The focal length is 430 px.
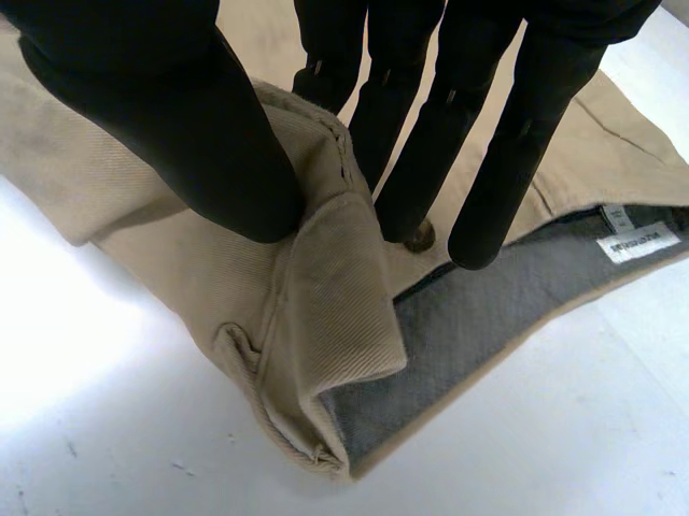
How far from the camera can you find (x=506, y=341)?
0.19m

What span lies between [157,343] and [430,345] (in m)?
0.11

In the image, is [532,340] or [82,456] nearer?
[82,456]

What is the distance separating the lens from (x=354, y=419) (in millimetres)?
164

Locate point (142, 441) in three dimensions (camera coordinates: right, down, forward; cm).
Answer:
(-6.8, 6.5, 14.5)

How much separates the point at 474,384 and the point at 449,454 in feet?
0.10

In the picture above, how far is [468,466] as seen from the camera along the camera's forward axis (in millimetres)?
163

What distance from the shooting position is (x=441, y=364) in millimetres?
181

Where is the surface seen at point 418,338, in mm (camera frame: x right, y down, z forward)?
(34, 36, 185)

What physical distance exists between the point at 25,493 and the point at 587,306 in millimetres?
243

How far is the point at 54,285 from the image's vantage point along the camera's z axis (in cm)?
16.3

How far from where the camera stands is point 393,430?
0.17m

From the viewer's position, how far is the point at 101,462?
0.458 feet

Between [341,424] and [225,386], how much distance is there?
0.05 m

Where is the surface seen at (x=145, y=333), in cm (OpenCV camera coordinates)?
(-7.4, 3.0, 16.0)

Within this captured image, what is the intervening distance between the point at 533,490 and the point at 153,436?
0.14 metres

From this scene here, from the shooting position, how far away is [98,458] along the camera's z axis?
0.14 metres

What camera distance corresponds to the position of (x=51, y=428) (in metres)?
0.14

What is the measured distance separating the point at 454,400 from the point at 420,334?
3.0 centimetres
